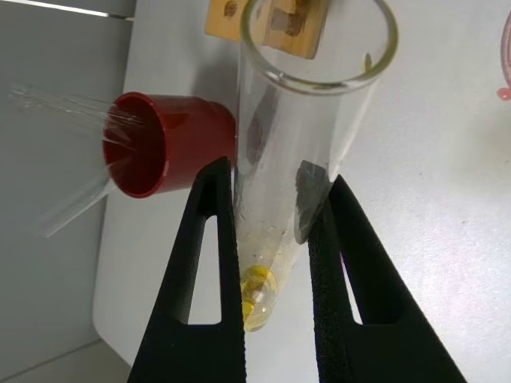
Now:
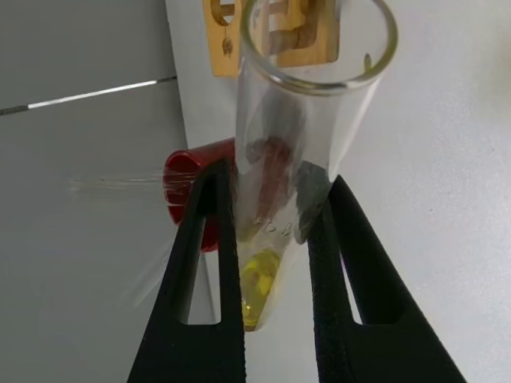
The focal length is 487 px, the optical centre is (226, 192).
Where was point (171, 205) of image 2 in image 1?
[108, 141]
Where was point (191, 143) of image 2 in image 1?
[128, 89]
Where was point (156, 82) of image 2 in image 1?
[108, 15]
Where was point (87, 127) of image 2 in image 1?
[30, 37]
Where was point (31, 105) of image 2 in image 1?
out of view
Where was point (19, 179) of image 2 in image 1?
out of view
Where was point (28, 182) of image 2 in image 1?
out of view
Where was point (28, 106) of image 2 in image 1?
out of view
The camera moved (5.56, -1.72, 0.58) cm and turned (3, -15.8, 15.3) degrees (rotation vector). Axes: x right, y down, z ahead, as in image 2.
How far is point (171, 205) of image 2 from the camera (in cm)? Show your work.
In image 1: (108, 141)
Lens distortion: small
Corrected for the turn = (108, 141) rotated by (-3, 15.8, -15.3) degrees = (238, 182)
Disparity in x = 238 − 171 = 67 px
Pixels from centre = 238 − 226 = 12 px
Depth = (focal length × move right − pixels from centre × move ahead) ÷ disparity = (487 × 5.56 − 12 × 0.58) ÷ 67 = (2707.72 − 6.96) ÷ 67 = 2700.76 ÷ 67 = 40.3 cm
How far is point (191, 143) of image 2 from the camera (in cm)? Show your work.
In image 1: (128, 89)
Lens distortion: small
Corrected for the turn = (128, 89) rotated by (-3, 15.8, -15.3) degrees = (243, 128)
Disparity in x = 243 − 191 = 52 px
Pixels from centre = 243 − 226 = 17 px
Depth = (focal length × move right − pixels from centre × move ahead) ÷ disparity = (487 × 5.56 − 17 × 0.58) ÷ 52 = (2707.72 − 9.86) ÷ 52 = 2697.86 ÷ 52 = 51.9 cm
